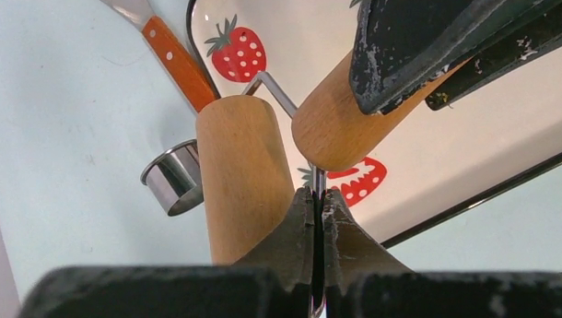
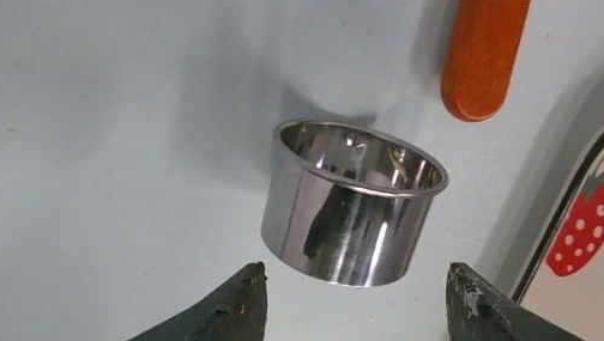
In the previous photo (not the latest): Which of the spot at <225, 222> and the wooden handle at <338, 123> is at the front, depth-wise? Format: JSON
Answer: {"value": "wooden handle at <338, 123>"}
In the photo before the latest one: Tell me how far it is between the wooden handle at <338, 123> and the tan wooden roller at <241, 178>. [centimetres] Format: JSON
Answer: {"value_cm": 5.8}
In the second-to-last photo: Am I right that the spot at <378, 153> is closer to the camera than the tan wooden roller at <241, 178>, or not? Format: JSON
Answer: {"value": false}
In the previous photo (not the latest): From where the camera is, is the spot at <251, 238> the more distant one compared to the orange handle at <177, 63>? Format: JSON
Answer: {"value": false}
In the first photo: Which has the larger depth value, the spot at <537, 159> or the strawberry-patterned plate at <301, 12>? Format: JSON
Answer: {"value": "strawberry-patterned plate at <301, 12>"}
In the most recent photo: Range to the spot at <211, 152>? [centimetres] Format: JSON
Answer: {"value_cm": 19.3}
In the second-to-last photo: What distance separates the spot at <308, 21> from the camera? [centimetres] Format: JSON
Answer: {"value_cm": 31.3}
